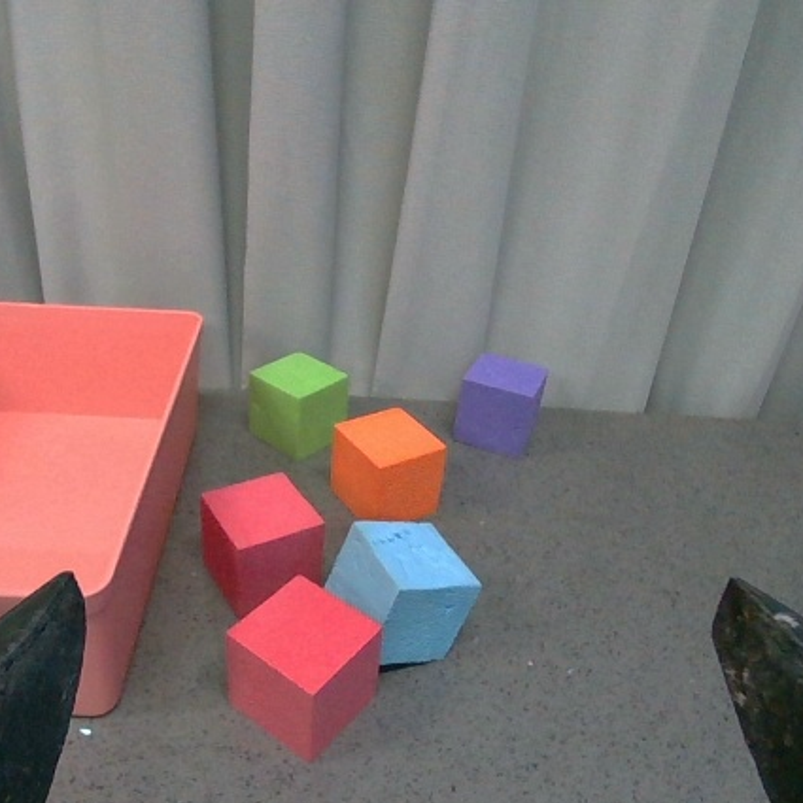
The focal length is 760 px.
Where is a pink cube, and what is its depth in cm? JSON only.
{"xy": [301, 656], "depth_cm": 37.8}
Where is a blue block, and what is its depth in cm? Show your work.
Position in the image: (393, 571)
Edge pixels: (351, 526), (450, 647)
Size in the image = sqrt((450 - 351)**2 + (647 - 526)**2) = 156 px
Actual size ~ 9.3 cm
Distance from the camera = focal length * actual size / size in the image = 760 * 9.3 / 156 = 45.3 cm
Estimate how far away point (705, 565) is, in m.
0.545
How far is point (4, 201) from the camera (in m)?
0.642
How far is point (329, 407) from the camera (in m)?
0.629
